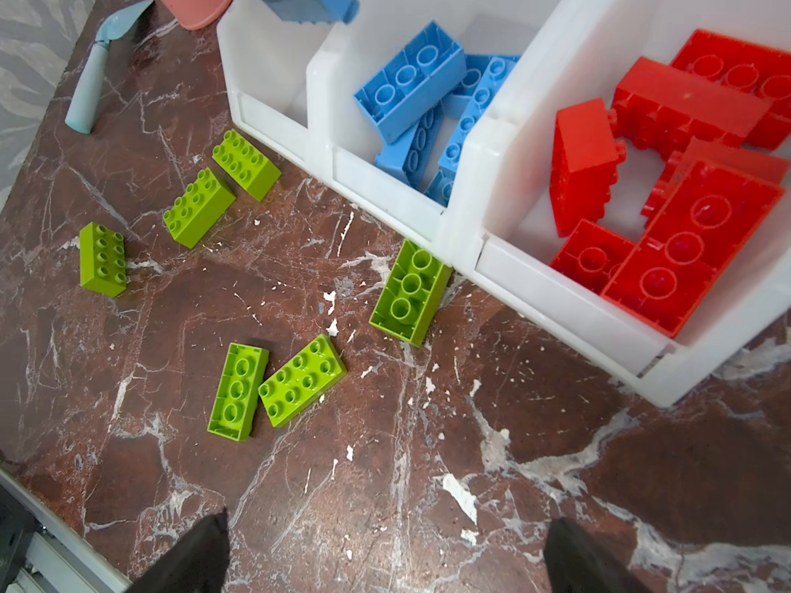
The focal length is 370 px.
Question: To drag a selection box from the center of the lime brick seen at (234, 408) to the center of the lime green lego seen at (238, 157) in top-origin pixel coordinates, would the y displacement be negative or positive?
A: positive B: negative
Answer: B

Question: Sweeping a sheet leftward across the whole view, which ends up covered last: the blue brick seen at (425, 71) or the lime green lego seen at (238, 157)?
A: the blue brick B: the lime green lego
Answer: B

Question: Reading the scene left to right like a line of text, which comes first, the lime green lego seen at (238, 157) or the blue brick seen at (425, 71)?
A: the lime green lego B: the blue brick
Answer: A

Question: If the blue brick seen at (425, 71) and the lime green lego seen at (238, 157) were towed in a line straight toward the camera, would the lime green lego seen at (238, 157) be in front?
A: no B: yes
Answer: A

